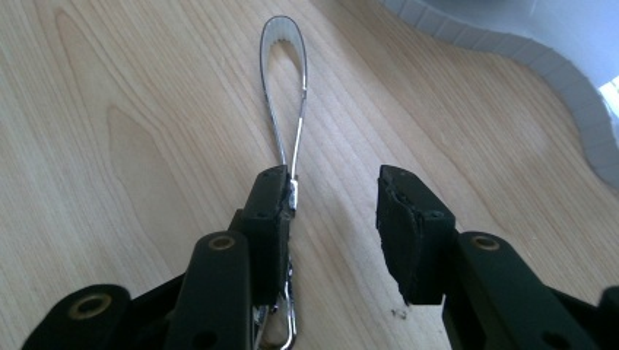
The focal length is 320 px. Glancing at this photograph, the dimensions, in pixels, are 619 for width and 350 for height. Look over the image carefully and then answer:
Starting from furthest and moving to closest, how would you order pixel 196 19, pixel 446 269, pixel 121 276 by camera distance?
1. pixel 196 19
2. pixel 121 276
3. pixel 446 269

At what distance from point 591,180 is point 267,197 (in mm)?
160

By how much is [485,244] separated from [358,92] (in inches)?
3.98

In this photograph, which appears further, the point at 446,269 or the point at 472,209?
the point at 472,209

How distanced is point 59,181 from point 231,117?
8.2 cm

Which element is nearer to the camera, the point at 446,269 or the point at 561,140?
the point at 446,269

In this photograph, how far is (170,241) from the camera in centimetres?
13.9

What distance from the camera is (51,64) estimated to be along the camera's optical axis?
0.15 metres

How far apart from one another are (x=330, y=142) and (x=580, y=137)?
12.2 centimetres

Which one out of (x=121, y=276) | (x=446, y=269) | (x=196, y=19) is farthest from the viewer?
(x=196, y=19)

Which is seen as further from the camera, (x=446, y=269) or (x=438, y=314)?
(x=438, y=314)

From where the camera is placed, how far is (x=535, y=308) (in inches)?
2.03

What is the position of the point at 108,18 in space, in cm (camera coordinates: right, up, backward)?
(-9.9, 7.8, -15.6)

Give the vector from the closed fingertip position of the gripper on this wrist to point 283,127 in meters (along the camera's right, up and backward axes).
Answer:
(-0.020, 0.029, -0.037)

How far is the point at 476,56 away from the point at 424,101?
3.8 centimetres

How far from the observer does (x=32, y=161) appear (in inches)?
5.62

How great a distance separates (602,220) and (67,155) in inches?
9.78

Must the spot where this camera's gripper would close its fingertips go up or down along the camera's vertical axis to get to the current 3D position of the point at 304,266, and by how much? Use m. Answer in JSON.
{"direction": "down", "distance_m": 0.034}

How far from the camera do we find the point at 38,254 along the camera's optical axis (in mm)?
136

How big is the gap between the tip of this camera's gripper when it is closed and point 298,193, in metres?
0.04

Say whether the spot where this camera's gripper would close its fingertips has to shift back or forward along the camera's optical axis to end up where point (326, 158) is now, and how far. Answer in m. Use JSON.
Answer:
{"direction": "forward", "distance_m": 0.035}

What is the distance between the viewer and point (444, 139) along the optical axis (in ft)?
0.49

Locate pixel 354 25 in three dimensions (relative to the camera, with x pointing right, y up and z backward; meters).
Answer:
(0.023, 0.075, -0.159)

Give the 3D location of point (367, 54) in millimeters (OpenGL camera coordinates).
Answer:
(29, 60, -157)

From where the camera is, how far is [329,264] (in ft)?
0.46

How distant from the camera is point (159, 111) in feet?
0.49

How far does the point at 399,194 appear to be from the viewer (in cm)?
8.5
